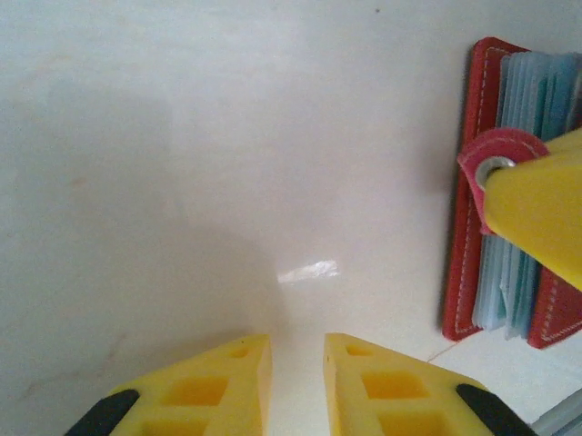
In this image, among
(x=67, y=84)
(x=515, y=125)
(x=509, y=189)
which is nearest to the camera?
(x=67, y=84)

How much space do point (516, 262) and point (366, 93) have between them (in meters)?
0.07

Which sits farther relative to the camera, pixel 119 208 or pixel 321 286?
pixel 321 286

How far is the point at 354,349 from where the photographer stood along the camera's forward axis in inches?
3.16

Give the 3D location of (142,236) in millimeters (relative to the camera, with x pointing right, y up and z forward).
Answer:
(-33, -4, 79)

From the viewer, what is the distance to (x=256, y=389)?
0.220ft

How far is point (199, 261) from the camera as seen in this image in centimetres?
8.6

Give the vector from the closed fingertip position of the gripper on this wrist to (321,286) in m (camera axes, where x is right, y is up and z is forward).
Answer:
(0.007, 0.015, 0.011)

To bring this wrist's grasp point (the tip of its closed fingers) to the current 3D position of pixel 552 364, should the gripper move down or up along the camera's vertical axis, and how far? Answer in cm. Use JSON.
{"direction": "down", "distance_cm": 4.2}

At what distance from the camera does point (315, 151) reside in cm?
9.5

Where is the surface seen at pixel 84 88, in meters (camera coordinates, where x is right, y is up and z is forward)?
(-0.040, 0.025, 0.069)

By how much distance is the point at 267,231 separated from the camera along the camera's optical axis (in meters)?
0.09

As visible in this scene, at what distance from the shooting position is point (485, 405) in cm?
5.7

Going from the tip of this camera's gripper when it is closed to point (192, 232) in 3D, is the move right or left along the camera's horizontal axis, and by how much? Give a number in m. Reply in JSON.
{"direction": "left", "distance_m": 0.025}

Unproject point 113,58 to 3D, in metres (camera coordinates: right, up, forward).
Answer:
(-0.035, 0.031, 0.070)

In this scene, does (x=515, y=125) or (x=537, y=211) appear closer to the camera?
(x=537, y=211)

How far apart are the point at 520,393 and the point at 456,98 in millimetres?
152

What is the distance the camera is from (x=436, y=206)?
0.12 metres

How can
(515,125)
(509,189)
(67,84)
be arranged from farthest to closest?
(515,125), (509,189), (67,84)

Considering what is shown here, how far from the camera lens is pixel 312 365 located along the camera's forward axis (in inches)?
4.26

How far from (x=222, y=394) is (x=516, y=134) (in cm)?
9.3

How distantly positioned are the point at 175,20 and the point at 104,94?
0.02m

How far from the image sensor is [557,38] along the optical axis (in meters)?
0.14

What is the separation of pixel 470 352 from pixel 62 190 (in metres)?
0.15

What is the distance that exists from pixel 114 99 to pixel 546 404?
246 millimetres

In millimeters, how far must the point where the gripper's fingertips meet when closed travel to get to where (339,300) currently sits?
22

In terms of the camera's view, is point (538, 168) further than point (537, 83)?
No
